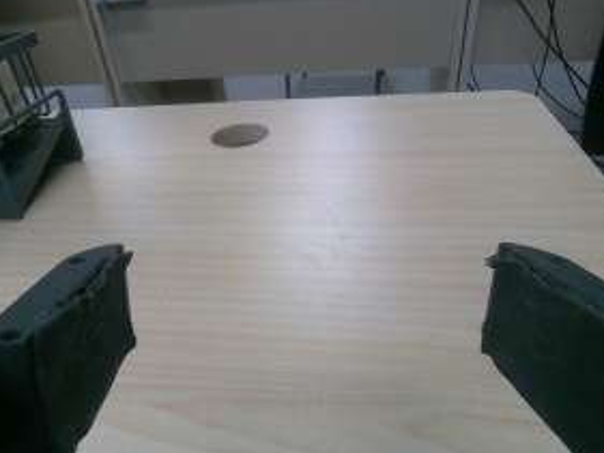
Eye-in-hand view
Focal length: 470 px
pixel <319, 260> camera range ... 25 centimetres
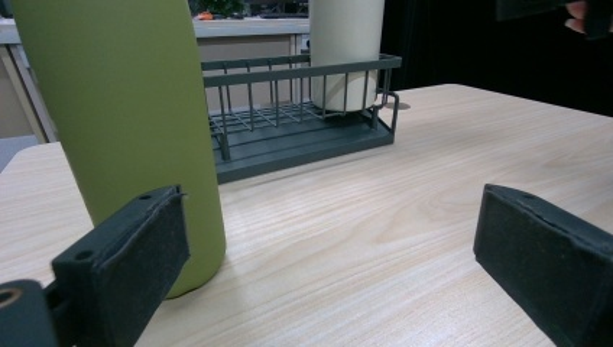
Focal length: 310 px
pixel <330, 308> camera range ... 18 centimetres
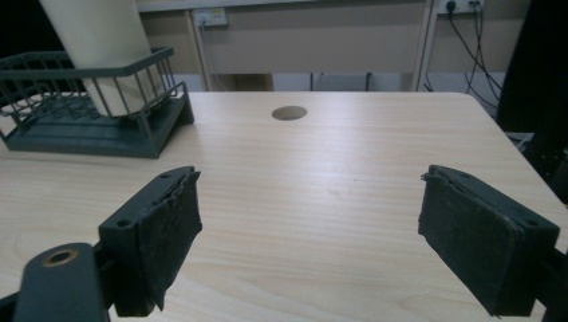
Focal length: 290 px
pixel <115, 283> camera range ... 7 centimetres
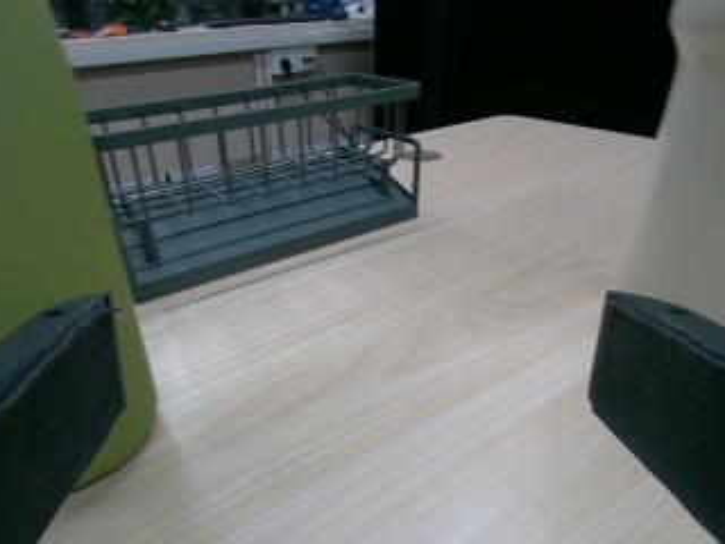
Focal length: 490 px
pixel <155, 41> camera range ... 141 centimetres
